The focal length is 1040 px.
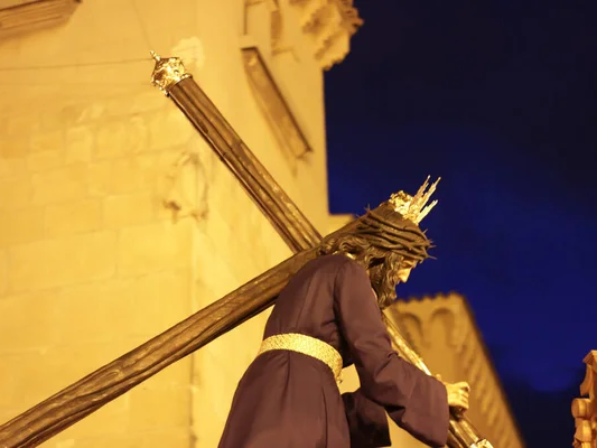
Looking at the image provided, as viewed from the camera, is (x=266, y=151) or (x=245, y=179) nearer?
(x=245, y=179)

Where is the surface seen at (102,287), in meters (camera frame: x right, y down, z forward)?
(-1.02, 0.33, 5.42)

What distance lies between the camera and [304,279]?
9.84 ft

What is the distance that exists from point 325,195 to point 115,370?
209 inches

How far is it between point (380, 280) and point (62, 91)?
11.4 feet

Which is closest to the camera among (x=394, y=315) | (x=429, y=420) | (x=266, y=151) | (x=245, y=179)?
(x=429, y=420)

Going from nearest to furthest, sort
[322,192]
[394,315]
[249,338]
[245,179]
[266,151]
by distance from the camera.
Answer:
[245,179] < [249,338] < [266,151] < [322,192] < [394,315]

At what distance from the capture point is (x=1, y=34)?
6.30m

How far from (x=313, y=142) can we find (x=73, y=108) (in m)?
2.59

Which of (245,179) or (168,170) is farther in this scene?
(168,170)

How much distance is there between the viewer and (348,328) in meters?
2.85

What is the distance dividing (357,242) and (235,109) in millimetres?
3307

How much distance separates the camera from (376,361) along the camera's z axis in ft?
9.09

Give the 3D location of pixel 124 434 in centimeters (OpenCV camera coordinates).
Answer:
(-83, 100, 496)

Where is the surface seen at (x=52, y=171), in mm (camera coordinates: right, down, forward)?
(-1386, -293, 5842)

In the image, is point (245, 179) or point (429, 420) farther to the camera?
point (245, 179)

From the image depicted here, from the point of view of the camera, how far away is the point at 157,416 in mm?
4946

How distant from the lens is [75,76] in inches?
237

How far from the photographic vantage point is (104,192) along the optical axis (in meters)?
5.69

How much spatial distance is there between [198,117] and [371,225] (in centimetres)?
81

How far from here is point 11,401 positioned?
17.2 feet

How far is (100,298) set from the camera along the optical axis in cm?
538

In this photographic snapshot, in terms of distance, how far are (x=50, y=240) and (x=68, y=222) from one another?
14 centimetres
